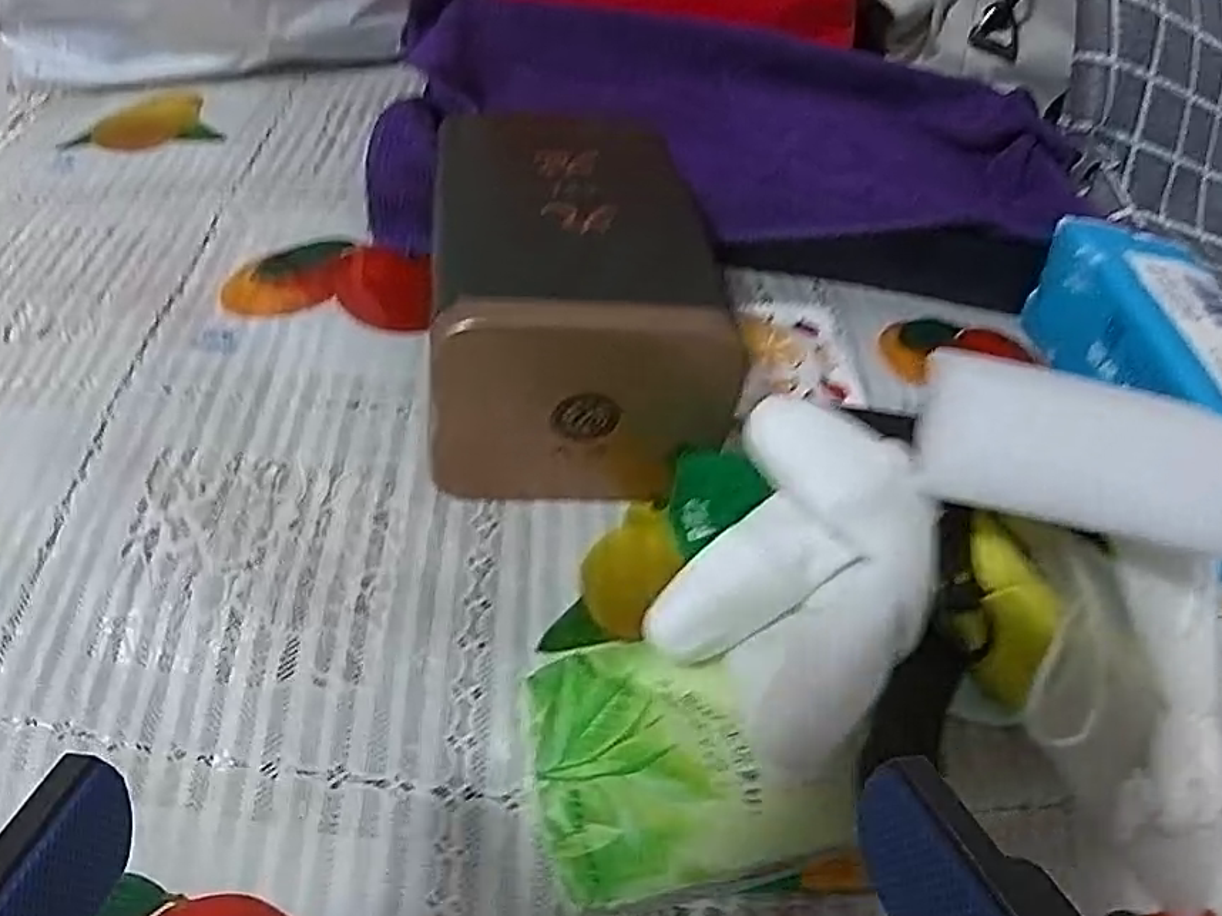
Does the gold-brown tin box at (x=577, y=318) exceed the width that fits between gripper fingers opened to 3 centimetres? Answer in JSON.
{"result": true}
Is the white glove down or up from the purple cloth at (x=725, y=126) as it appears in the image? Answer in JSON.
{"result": "down"}
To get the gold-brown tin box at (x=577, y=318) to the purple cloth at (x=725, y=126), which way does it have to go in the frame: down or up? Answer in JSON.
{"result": "up"}
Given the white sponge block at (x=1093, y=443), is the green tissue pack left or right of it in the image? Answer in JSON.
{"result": "left"}
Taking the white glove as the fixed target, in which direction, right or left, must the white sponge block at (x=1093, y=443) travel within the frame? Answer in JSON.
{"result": "left"}
